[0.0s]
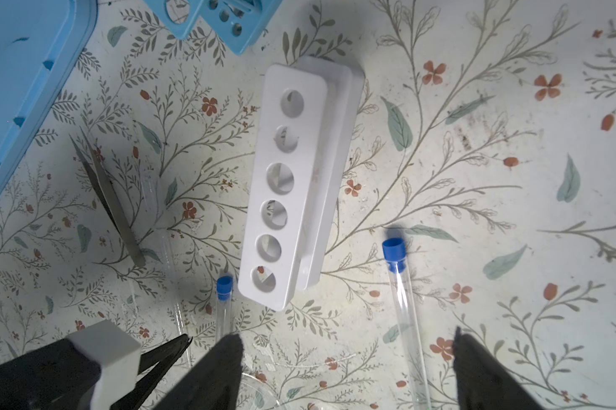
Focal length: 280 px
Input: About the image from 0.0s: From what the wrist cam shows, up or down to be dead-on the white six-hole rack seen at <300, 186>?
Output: Up.
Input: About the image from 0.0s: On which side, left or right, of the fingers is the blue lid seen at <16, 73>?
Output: Left.
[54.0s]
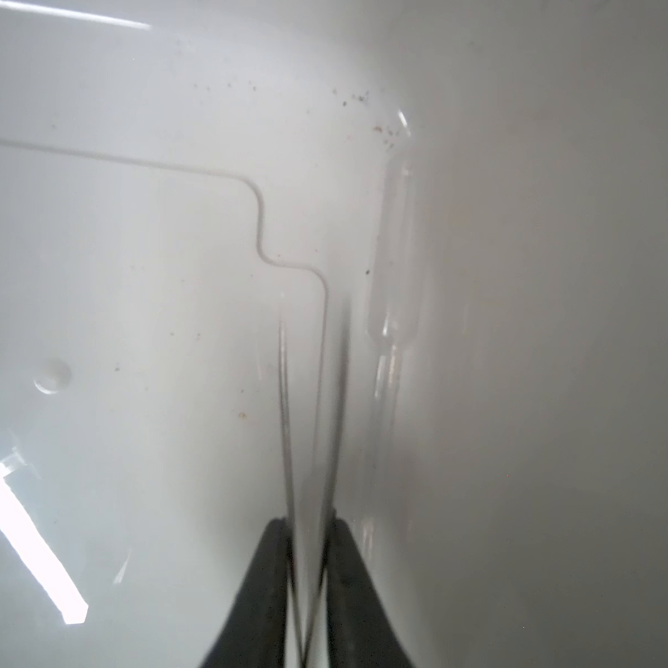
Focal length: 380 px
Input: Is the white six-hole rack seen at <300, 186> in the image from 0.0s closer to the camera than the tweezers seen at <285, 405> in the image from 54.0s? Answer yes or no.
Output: No.
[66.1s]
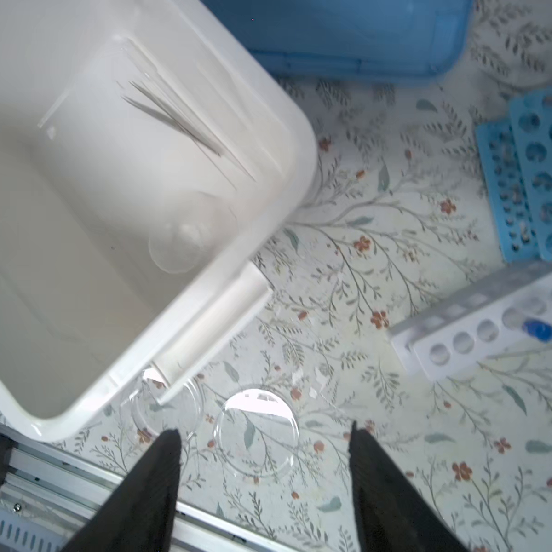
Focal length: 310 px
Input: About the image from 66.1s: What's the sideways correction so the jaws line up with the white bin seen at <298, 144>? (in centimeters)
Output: Right by 1.9 cm.
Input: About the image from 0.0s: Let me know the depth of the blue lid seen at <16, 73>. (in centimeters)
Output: 26.0 cm.
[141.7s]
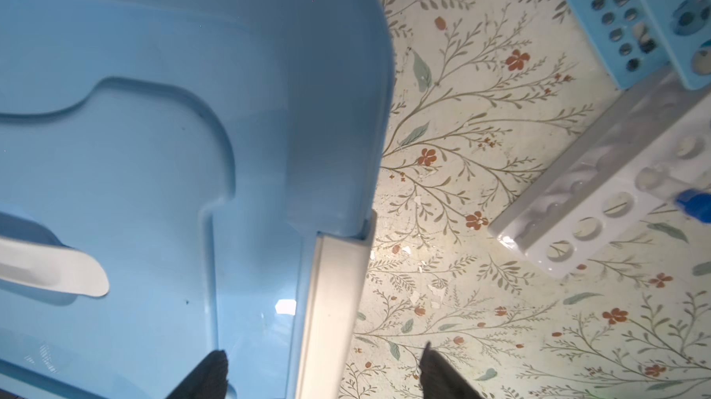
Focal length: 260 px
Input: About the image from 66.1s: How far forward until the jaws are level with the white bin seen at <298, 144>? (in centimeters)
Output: 10.7 cm.
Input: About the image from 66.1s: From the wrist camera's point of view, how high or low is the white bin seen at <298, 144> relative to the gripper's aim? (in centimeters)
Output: Up by 6.9 cm.
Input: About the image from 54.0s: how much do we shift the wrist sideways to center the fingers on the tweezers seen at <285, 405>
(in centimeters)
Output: Left by 0.5 cm.
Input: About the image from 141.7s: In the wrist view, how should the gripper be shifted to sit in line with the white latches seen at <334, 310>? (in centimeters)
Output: Right by 0.5 cm / up by 1.4 cm.
